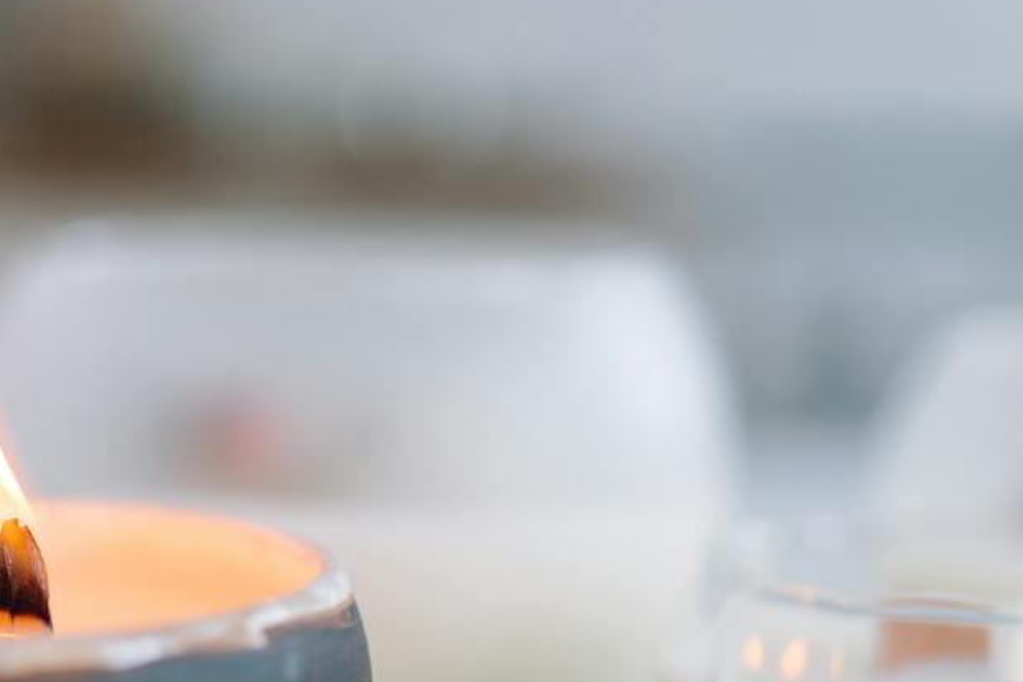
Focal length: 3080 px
Input: At what distance from the camera does the blurred glass vessel at <406, 457> appear? (Unit: cm) Use a full sentence.
Output: The camera is separated from the blurred glass vessel at <406, 457> by 43.6 centimetres.
